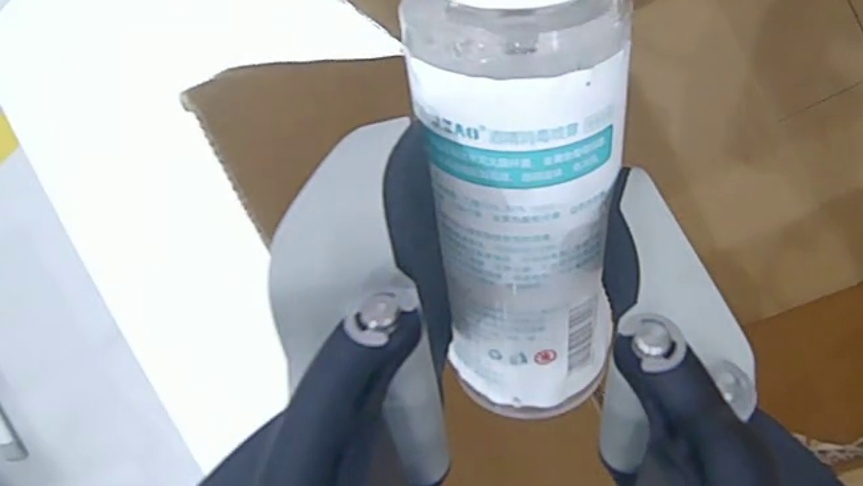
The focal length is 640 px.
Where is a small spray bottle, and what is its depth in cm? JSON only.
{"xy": [515, 35], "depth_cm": 9.8}
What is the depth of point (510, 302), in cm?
12.9
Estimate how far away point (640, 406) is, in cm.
9.0
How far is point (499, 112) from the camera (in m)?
0.10
